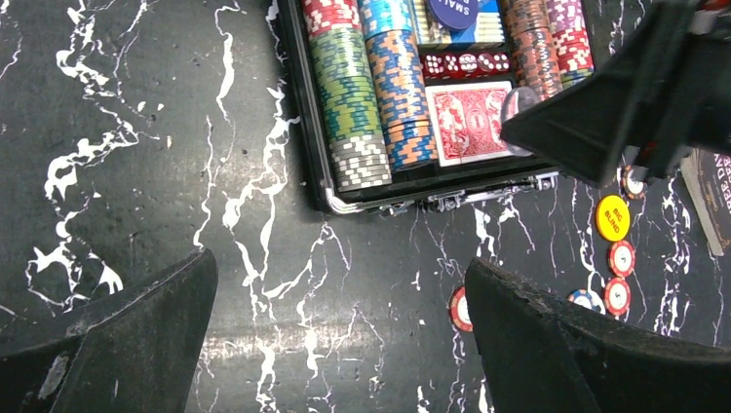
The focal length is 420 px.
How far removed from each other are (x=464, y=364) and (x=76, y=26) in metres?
0.39

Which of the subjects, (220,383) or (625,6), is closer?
(220,383)

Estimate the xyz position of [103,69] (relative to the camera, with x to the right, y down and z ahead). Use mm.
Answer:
(-169, -89, 263)

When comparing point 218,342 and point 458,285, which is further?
point 458,285

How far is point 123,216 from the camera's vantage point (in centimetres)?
26.2

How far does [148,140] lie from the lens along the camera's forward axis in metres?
0.27

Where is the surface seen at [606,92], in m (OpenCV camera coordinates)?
(0.129, -0.061, 0.232)

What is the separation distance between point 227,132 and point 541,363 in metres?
0.26

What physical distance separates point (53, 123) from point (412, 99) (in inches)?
9.23

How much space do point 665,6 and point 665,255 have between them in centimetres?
39.5

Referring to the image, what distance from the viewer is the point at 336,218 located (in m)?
0.33

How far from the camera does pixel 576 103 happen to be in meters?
0.25

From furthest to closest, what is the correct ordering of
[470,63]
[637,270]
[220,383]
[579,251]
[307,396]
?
1. [637,270]
2. [579,251]
3. [470,63]
4. [307,396]
5. [220,383]

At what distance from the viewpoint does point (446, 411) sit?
357 mm

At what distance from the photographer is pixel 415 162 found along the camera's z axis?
303 millimetres

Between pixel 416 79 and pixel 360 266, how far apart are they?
0.481 ft

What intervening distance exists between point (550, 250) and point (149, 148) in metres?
0.37

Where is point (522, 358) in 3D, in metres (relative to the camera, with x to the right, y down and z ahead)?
(0.038, 0.037, 0.103)

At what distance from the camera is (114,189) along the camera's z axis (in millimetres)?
261

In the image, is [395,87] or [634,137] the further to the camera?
[395,87]

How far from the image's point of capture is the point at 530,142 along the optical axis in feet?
0.91

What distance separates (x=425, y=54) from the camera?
0.34m

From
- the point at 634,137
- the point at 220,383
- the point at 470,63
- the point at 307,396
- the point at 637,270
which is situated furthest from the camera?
the point at 637,270
